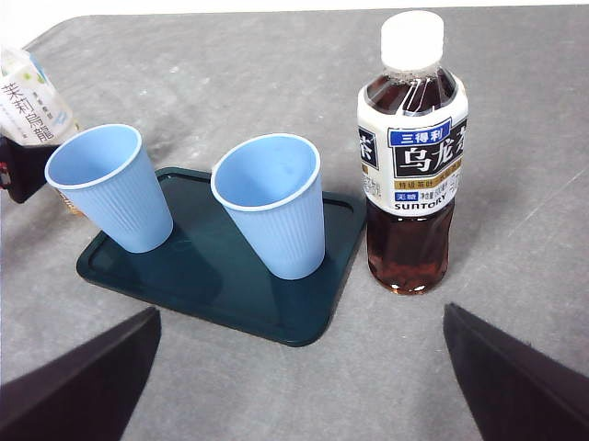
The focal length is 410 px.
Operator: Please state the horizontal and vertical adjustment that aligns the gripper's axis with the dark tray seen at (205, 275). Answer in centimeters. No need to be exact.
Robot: Left 9 centimetres, then down 11 centimetres.
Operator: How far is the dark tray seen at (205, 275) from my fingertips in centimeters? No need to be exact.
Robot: 27 centimetres.
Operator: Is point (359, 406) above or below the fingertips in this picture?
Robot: Below.
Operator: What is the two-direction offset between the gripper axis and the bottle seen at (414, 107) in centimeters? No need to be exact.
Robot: Right 6 centimetres, then up 5 centimetres.
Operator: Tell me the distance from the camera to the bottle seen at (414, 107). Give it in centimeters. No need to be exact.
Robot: 21 centimetres.
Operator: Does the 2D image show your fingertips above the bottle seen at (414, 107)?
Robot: No.
